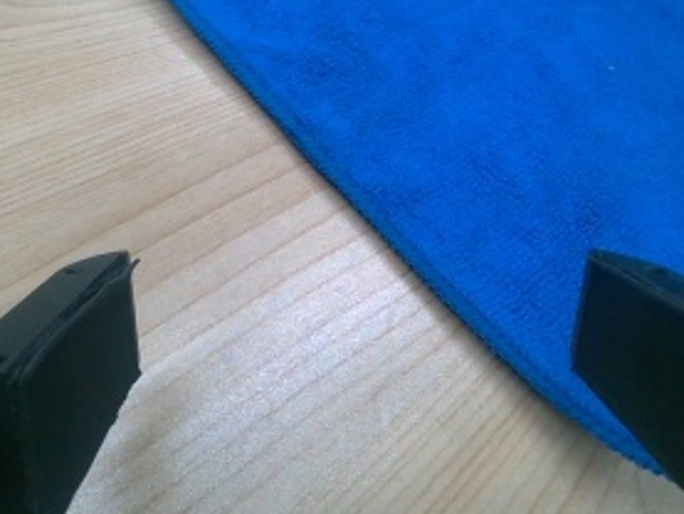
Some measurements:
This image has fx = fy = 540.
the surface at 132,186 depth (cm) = 14.5
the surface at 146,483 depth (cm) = 11.0
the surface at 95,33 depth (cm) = 17.3
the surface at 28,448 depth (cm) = 6.1
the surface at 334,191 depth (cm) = 15.7
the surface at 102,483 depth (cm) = 10.8
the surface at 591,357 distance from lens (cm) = 9.7
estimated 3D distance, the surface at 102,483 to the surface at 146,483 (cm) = 0.9
